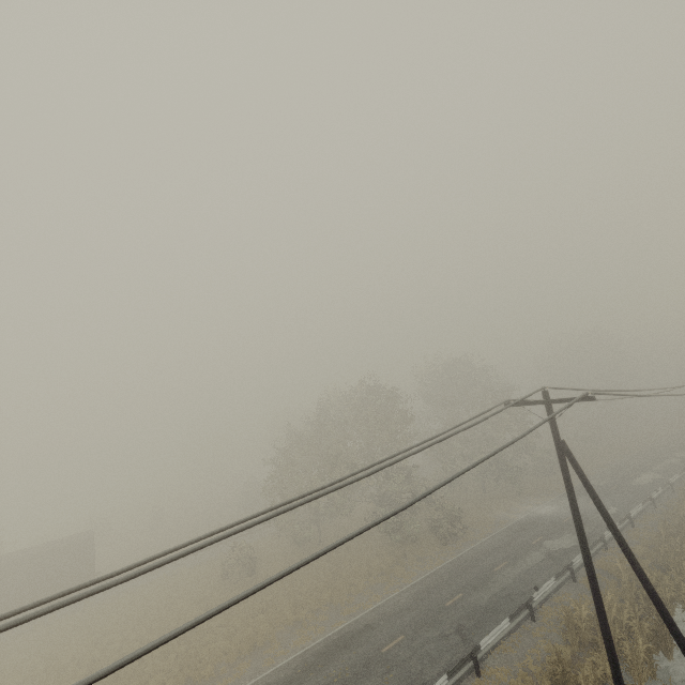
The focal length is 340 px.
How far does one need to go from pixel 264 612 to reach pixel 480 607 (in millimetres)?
14000

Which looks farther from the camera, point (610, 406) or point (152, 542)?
point (610, 406)

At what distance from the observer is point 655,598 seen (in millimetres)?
9242

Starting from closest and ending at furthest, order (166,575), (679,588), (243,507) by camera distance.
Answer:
1. (679,588)
2. (166,575)
3. (243,507)

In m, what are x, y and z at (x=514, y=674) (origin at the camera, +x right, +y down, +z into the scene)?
(7.67, 14.84, 15.30)

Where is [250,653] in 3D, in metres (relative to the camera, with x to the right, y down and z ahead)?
(-5.26, 17.87, 19.69)

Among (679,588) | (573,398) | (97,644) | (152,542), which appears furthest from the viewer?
(152,542)

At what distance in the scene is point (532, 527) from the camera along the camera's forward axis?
29.3 m

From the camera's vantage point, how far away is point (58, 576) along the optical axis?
94.6 feet

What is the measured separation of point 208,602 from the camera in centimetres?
2638

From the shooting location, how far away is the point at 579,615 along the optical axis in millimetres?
16547

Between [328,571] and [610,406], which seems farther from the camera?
[610,406]

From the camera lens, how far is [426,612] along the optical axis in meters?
20.2

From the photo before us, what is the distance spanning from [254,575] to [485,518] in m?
21.7

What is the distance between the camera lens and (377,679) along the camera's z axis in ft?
52.4

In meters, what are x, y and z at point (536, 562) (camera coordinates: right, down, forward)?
(13.42, 15.19, 23.66)

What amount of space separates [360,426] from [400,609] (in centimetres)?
1542

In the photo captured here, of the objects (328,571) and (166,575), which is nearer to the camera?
(328,571)
